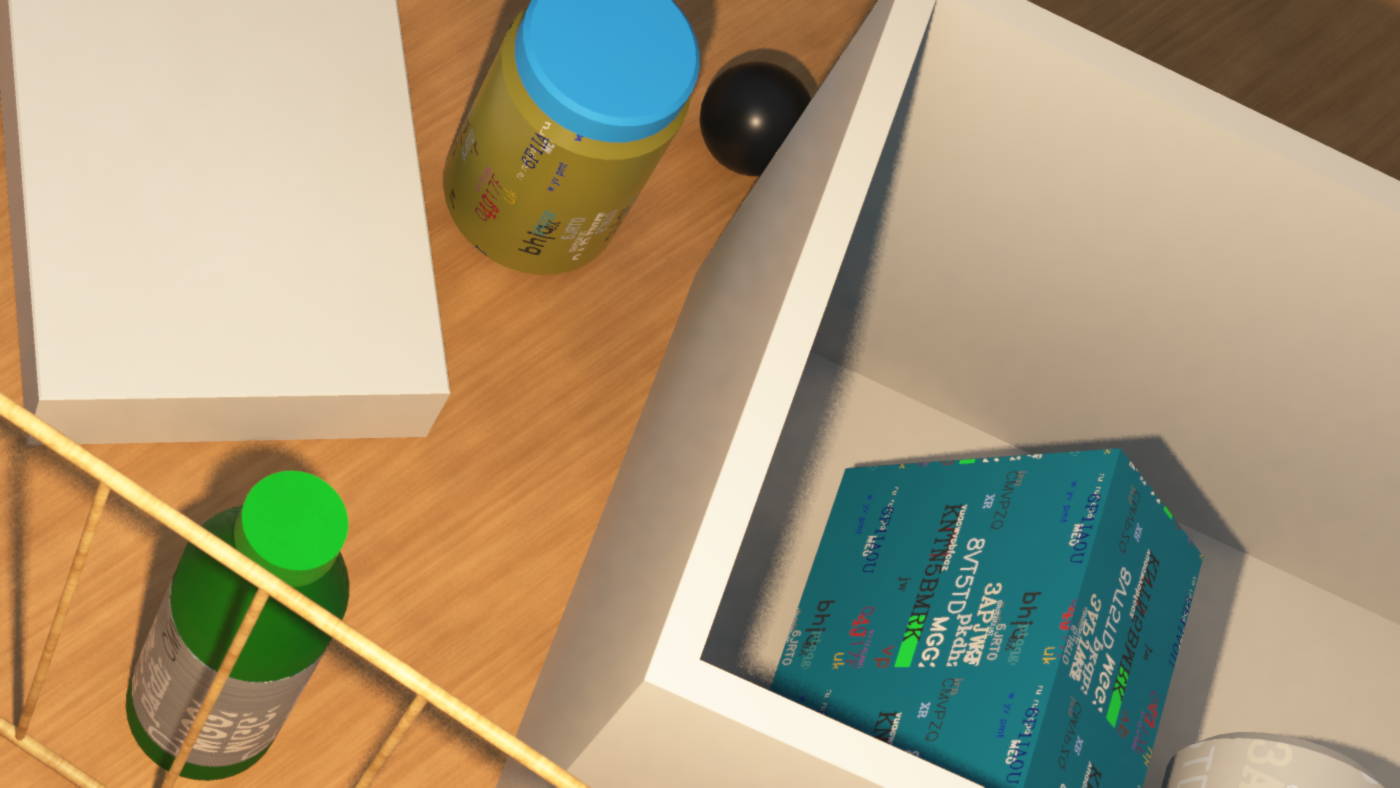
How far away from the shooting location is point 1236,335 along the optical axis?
99.8 centimetres

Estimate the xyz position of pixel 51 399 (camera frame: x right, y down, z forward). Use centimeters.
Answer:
(-20.8, 0.2, 95.3)

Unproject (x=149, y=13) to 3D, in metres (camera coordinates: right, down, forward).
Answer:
(-0.189, -0.131, 1.023)

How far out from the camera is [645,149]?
1.00 m

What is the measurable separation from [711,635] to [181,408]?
0.650 feet

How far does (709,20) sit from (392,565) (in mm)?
266

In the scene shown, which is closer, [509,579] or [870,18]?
[870,18]

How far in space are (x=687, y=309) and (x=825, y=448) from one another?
7.1 centimetres

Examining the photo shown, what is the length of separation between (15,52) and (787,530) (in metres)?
0.31

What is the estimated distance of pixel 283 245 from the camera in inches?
39.43

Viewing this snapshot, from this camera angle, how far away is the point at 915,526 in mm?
991

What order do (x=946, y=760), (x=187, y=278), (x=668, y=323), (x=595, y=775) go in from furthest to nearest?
1. (x=668, y=323)
2. (x=187, y=278)
3. (x=946, y=760)
4. (x=595, y=775)

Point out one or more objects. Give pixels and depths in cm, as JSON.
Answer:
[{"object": "bottle", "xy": [211, 614], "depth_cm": 85.2}, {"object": "jar", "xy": [569, 129], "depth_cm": 98.3}]

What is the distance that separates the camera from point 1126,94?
911 mm

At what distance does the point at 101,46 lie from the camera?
1.01m

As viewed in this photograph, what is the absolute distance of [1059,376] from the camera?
1051 millimetres

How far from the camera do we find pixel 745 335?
2.893ft
